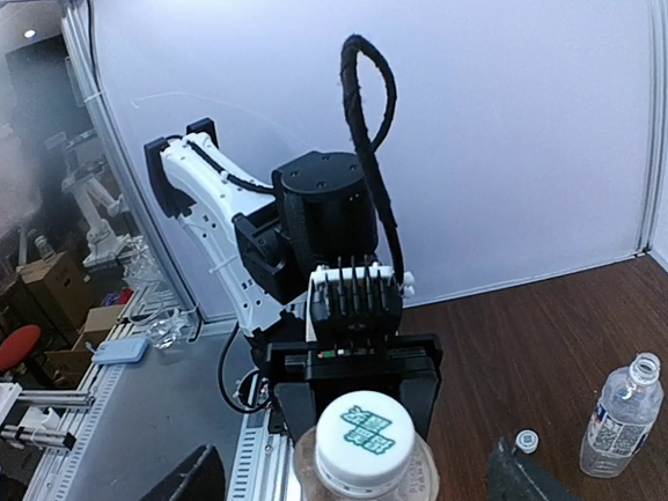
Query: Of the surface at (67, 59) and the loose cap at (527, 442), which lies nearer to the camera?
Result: the loose cap at (527, 442)
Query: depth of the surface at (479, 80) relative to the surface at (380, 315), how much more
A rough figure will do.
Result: 41 centimetres
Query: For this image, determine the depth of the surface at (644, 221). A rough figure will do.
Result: 67 centimetres
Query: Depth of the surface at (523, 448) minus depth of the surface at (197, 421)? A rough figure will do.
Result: -18 centimetres
